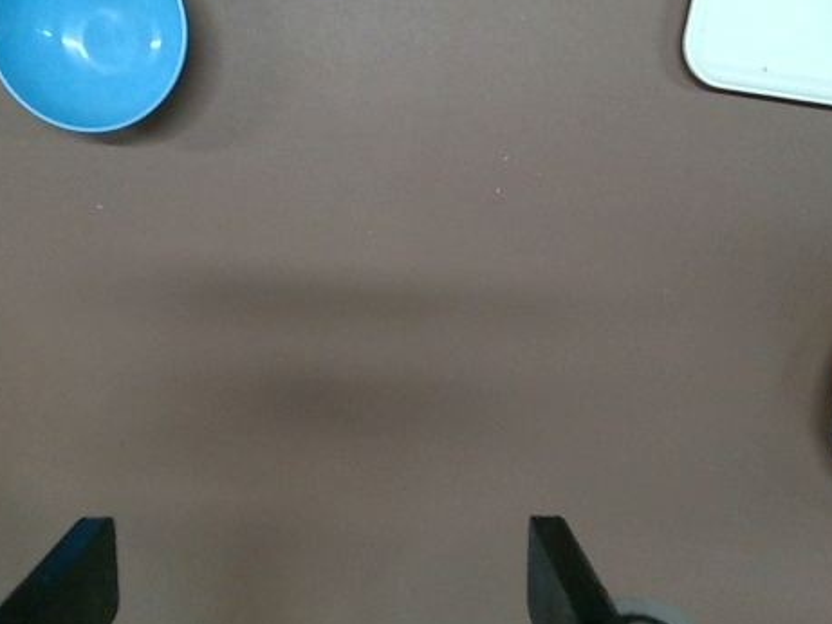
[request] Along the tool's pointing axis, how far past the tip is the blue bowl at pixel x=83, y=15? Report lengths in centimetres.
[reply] 34.6 cm
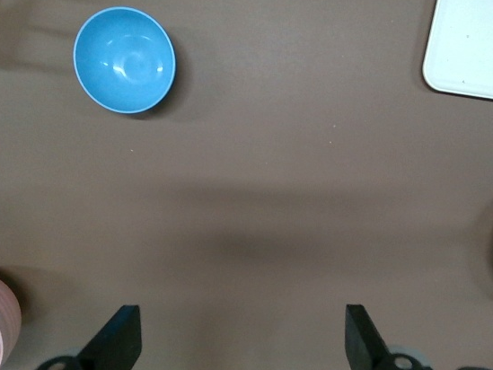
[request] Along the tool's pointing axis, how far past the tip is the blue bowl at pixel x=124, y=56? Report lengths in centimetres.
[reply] 34.6 cm
